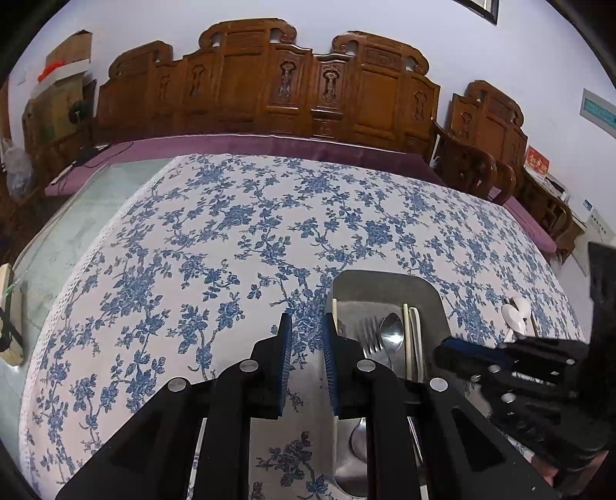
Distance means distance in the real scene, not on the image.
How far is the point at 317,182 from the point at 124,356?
44.8 cm

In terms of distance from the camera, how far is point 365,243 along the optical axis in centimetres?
35.4

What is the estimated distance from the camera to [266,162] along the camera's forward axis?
522mm

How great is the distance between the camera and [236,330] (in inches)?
9.12

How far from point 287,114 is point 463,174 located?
862 mm

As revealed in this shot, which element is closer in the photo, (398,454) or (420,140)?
(398,454)

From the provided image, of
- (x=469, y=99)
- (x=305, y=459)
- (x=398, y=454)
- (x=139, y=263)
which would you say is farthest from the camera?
(x=469, y=99)

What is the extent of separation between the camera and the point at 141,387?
16.6cm

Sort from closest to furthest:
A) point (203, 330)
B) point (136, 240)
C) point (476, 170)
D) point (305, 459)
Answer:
point (305, 459)
point (203, 330)
point (136, 240)
point (476, 170)

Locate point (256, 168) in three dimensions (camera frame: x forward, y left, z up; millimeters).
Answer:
(493, 114, 209)

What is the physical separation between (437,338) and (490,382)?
0.428 feet

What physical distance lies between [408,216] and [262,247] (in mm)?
289

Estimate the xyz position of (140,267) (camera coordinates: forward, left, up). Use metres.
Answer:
(0.267, 0.230, -0.008)

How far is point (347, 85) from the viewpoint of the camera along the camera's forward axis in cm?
92.4

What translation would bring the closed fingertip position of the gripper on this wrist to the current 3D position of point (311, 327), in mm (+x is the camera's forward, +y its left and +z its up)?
(116, -4, -35)

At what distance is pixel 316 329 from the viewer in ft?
0.804

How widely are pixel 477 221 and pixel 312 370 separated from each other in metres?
0.547

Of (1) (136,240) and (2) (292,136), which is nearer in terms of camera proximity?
(1) (136,240)

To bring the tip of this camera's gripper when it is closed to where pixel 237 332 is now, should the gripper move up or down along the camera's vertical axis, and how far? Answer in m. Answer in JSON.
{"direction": "down", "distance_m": 0.038}

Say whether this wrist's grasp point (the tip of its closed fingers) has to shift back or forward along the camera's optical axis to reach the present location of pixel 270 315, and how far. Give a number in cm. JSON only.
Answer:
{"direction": "forward", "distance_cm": 11.7}

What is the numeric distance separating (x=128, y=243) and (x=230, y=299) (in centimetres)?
20.9

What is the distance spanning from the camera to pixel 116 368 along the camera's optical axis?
0.170 m

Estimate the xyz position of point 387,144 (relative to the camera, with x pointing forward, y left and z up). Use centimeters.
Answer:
(107.2, -41.4, 60.7)

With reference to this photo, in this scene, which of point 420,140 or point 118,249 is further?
point 420,140

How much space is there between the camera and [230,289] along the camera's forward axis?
0.875 ft

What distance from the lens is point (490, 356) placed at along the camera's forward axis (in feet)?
0.364

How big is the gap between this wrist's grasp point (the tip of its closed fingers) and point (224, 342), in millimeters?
132
